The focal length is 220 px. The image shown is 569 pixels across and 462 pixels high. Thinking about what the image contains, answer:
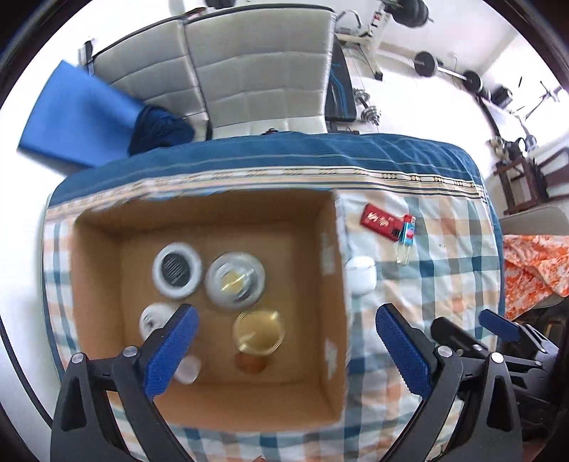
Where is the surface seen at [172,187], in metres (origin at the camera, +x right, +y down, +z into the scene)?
(-0.181, -0.086, 0.308)

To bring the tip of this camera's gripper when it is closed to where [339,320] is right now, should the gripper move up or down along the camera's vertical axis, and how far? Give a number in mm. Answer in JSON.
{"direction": "down", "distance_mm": 46}

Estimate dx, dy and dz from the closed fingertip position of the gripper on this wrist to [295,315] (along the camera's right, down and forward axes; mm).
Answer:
(13, 67, 158)

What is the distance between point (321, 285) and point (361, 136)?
263 millimetres

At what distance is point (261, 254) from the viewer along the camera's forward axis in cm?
30.0

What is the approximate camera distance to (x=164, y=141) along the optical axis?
587 millimetres

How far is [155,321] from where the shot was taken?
0.791ft

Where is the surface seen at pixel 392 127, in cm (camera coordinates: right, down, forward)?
(69.9, -74.7, 117.1)

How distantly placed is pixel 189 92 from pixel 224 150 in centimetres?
50.9

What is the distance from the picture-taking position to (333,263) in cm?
22.3

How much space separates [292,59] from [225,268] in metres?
0.582

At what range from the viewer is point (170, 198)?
0.643ft

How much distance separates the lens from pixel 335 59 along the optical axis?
1.047 metres

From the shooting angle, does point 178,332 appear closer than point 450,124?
Yes

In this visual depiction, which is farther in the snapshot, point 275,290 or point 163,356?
point 275,290

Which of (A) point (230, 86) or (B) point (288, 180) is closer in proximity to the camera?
(B) point (288, 180)

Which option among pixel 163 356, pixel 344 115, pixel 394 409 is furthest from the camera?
pixel 344 115

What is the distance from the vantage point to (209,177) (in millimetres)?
312

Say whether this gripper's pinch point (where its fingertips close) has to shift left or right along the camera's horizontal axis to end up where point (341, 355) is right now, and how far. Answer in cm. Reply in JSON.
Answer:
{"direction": "right", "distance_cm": 5.7}

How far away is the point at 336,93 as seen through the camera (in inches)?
41.80

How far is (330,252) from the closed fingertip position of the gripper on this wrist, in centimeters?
11.6

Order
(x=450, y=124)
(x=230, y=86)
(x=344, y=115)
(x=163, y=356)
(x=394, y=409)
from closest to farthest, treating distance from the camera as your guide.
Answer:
(x=163, y=356) → (x=394, y=409) → (x=230, y=86) → (x=344, y=115) → (x=450, y=124)

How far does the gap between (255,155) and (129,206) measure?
198mm

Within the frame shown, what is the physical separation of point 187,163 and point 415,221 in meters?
0.386

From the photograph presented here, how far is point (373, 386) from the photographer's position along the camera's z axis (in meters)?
0.275

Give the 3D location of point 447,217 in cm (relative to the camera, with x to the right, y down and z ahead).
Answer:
(28.8, -4.3, 31.2)

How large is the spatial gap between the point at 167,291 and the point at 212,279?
0.267 ft
